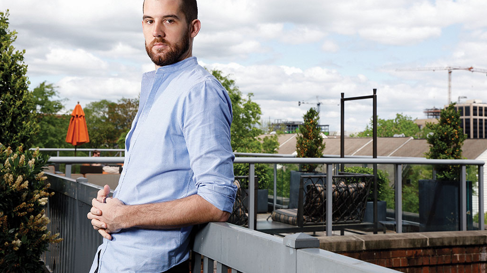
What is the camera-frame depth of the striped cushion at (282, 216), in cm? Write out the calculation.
Edges: (270, 216), (297, 216)
Actual size across the line of sight ≈ 36.2 cm
Apparent size = 297 − 270 = 27 px
Focal length ≈ 510 px
Distance = focal length × actual size ÷ apparent size = 510 × 36.2 ÷ 27 = 683.8 cm
